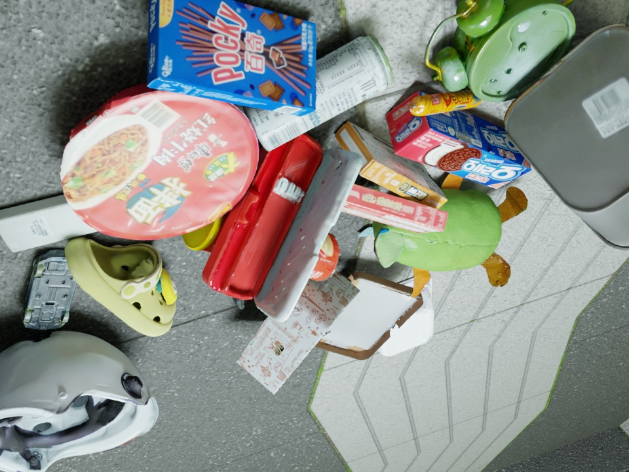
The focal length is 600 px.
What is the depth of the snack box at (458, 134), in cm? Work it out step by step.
Edge pixels: (386, 113), (525, 174)
Physical size across the line of sight ~ 18.4 cm
Size in the image = sqrt((525 - 386)**2 + (174 - 113)**2) = 152 px
Depth = focal length * physical size / size in the image = 600 * 18.4 / 152 = 72.6 cm
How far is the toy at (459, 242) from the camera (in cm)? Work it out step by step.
Edge pixels: (375, 253), (526, 197)
Physical size across the line of sight ~ 22.7 cm
Size in the image = sqrt((526 - 375)**2 + (253 - 197)**2) = 161 px
Depth = focal length * physical size / size in the image = 600 * 22.7 / 161 = 84.6 cm
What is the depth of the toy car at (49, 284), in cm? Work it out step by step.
Edge pixels: (58, 249), (44, 330)
Physical size across the line of sight ~ 10.0 cm
Size in the image = sqrt((58 - 44)**2 + (330 - 249)**2) = 82 px
Depth = focal length * physical size / size in the image = 600 * 10.0 / 82 = 73.2 cm
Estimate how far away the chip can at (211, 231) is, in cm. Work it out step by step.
Edge pixels: (182, 236), (338, 260)
Physical size across the line of sight ~ 19.9 cm
Size in the image = sqrt((338 - 182)**2 + (260 - 236)**2) = 158 px
Depth = focal length * physical size / size in the image = 600 * 19.9 / 158 = 75.6 cm
